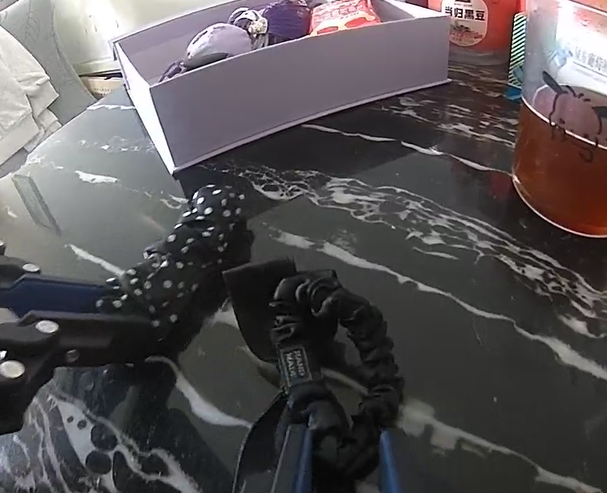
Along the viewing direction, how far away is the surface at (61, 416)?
15.0 cm.

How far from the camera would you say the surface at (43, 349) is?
11.1 cm.

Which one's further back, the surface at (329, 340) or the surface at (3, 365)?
The surface at (329, 340).

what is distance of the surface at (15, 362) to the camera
9.8 cm.

